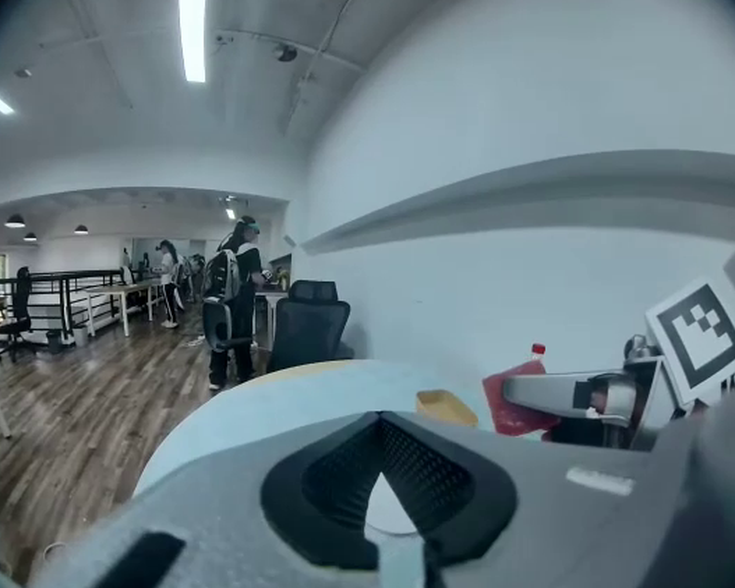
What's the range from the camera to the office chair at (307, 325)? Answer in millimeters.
approximately 1422 millimeters

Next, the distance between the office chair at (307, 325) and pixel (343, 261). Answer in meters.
approximately 0.778 meters

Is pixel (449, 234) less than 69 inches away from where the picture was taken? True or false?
true

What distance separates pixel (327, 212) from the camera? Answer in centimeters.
approximately 197.2 centimeters

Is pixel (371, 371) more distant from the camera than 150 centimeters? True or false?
false

